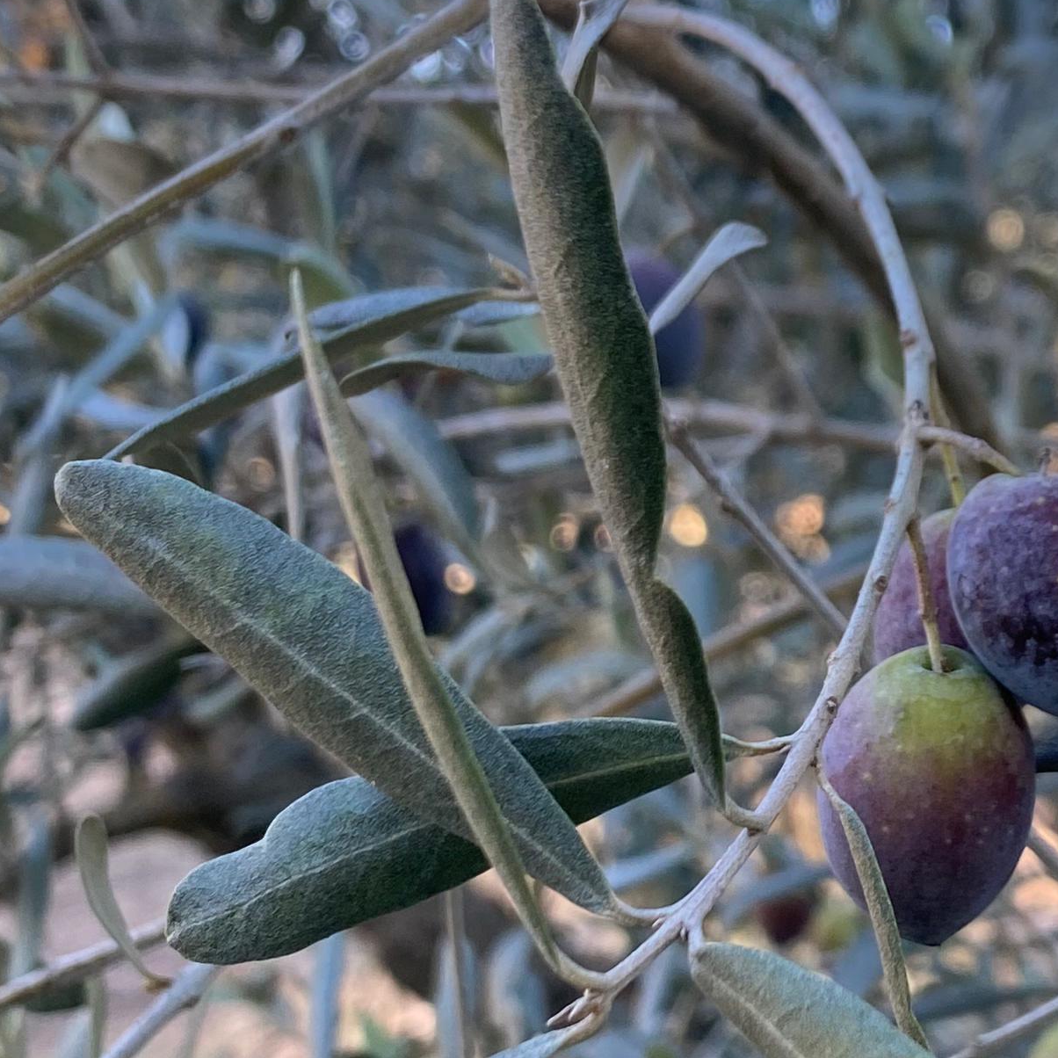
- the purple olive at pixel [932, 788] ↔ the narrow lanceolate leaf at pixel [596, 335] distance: 4cm
